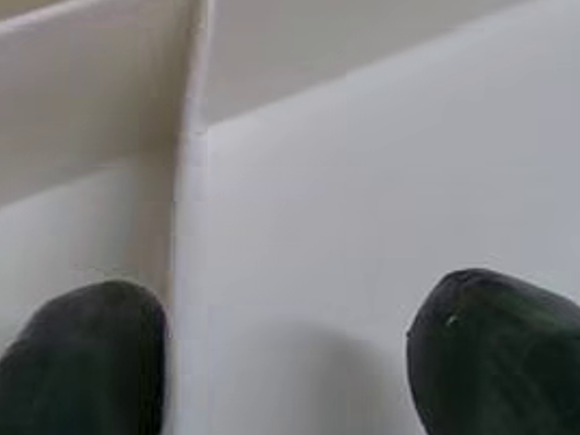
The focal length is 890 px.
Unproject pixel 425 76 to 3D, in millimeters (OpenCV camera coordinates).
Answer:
(24, -25, 159)

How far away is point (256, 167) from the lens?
13.8cm

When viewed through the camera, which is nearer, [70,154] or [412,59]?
[70,154]

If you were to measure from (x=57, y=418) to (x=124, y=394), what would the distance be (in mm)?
12

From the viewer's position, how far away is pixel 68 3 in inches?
4.27

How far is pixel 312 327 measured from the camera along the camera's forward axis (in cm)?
12.3

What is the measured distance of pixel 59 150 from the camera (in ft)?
0.404

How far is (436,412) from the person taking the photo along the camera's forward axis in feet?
0.308

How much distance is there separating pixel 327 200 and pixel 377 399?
34mm

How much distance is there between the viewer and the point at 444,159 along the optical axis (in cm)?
14.8

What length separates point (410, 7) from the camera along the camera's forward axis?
0.149 m

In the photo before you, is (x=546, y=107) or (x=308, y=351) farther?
(x=546, y=107)

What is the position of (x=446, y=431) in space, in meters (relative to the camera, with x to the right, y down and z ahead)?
(0.016, 0.023, 0.092)

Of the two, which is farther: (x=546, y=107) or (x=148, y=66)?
(x=546, y=107)

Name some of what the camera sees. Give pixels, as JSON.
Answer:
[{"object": "rib", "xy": [185, 143]}]

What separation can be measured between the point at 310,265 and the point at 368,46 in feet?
0.141

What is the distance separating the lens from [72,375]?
0.238 ft

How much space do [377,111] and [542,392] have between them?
88mm
